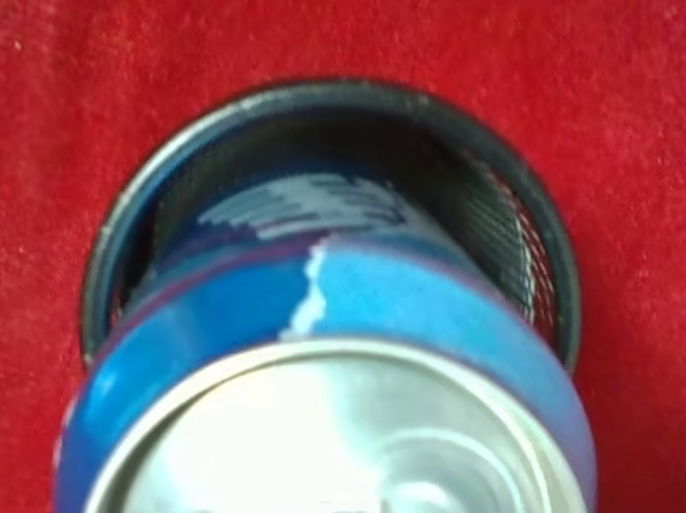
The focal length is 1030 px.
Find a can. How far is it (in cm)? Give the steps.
Pixel: (327, 478)
Opposite edges: (63, 433), (588, 433)
Span in the image = 588 − 63 = 525 px
Real span ≈ 6.0 cm
Depth = focal length × real span ÷ span in the image = 1030 × 6.0 ÷ 525 = 11.8 cm
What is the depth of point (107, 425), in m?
0.109
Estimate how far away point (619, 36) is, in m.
0.265
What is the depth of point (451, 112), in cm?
17.6
